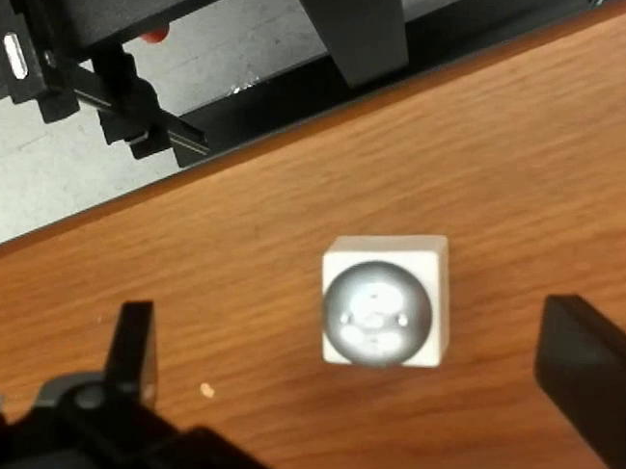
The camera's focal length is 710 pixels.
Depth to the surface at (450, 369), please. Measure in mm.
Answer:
246 millimetres.
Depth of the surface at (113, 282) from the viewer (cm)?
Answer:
26 centimetres.
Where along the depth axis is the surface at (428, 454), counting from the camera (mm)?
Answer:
247 millimetres.
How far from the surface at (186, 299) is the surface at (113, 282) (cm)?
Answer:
3 centimetres.
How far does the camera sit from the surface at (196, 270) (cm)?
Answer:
26 centimetres.
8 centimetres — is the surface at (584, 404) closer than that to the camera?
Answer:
No.
